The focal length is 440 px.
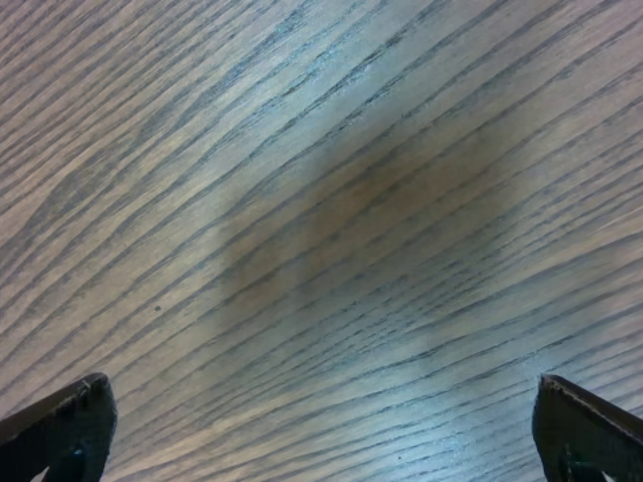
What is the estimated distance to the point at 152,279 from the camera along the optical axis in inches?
6.88

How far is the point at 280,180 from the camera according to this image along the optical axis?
159mm

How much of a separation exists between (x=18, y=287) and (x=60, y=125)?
0.239 ft

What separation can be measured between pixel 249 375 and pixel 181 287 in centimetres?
4.6

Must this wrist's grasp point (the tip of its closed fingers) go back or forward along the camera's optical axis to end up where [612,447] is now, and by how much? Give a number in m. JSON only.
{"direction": "back", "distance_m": 0.025}

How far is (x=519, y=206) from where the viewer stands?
152mm

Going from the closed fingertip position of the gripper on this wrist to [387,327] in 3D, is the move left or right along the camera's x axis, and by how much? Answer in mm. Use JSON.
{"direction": "right", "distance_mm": 26}

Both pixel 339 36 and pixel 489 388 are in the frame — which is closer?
pixel 339 36

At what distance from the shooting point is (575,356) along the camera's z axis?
16.2 cm

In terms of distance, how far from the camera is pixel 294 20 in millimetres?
146

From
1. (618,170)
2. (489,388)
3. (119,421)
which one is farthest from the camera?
(119,421)

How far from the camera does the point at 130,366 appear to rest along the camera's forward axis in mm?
185

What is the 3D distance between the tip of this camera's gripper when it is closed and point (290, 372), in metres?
0.086

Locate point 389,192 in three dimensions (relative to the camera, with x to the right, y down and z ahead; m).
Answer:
(0.024, -0.018, 0.156)

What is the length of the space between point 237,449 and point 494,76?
179mm

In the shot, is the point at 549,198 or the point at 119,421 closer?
the point at 549,198

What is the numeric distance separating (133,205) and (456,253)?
12.4cm

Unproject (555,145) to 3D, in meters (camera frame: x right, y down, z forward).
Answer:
(0.079, -0.032, 0.146)

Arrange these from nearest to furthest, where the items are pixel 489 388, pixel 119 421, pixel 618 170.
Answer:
pixel 618 170, pixel 489 388, pixel 119 421

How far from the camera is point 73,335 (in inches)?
7.30

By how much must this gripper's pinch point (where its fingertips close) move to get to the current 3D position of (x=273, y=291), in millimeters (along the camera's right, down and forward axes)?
(-18, -15, 75)

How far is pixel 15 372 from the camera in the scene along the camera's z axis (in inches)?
7.62

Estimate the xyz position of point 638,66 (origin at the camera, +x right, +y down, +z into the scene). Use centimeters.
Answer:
(10.2, -5.6, 13.8)

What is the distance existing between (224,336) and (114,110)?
0.097m

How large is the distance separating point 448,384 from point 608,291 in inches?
2.67

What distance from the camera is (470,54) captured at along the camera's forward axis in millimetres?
142
